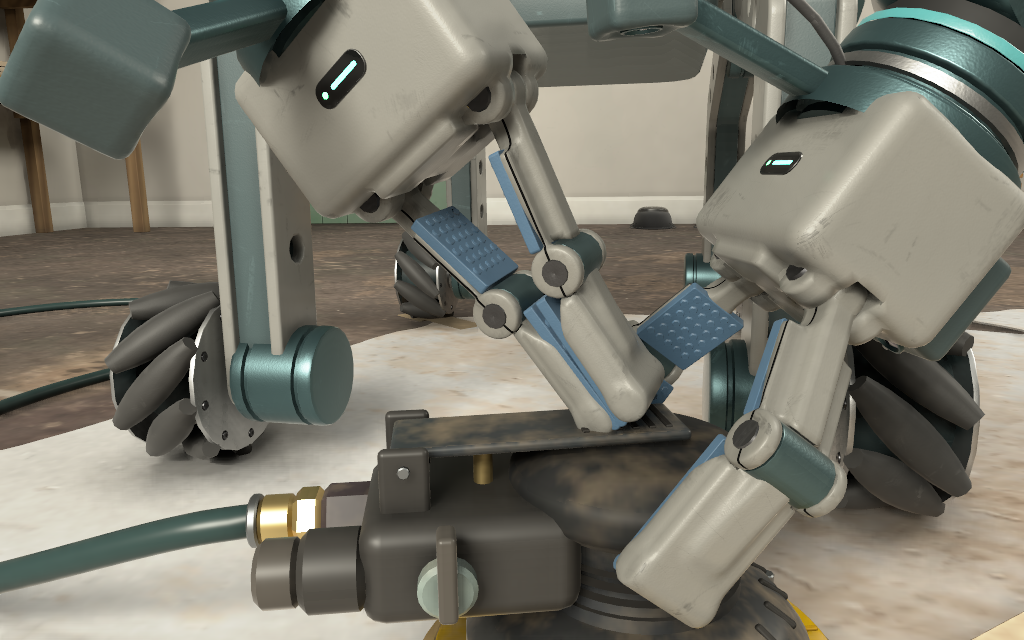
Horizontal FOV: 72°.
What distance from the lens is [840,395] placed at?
7.21 inches

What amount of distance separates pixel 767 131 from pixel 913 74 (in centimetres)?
5.2

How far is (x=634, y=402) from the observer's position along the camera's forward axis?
20.1cm

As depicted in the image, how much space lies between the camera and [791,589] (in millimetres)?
296

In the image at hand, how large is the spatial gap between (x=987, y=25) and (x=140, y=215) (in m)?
2.70

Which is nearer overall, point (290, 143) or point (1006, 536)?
point (290, 143)

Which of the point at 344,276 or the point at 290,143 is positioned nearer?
the point at 290,143

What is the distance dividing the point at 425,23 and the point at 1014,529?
0.36 m

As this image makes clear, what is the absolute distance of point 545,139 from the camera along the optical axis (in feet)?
8.54

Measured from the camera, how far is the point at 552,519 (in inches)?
7.67

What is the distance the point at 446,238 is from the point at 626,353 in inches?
2.49

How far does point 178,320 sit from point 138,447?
0.12 m

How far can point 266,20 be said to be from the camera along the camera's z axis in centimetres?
17.4

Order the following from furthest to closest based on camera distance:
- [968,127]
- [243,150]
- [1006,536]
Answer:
[243,150]
[1006,536]
[968,127]

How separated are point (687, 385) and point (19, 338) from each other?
73.6 cm

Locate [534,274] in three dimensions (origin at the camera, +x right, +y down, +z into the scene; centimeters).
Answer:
(0.6, -1.3, 20.0)

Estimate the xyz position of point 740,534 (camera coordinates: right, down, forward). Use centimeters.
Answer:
(5.4, 5.1, 16.9)

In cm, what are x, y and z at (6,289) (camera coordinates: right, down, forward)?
(-83.8, -5.1, 117.9)

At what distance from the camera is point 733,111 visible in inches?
28.41

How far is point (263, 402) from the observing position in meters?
0.41

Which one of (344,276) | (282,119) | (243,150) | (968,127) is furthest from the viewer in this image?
(344,276)

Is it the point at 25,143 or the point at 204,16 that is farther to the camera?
the point at 25,143

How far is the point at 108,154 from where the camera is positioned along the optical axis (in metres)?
0.14
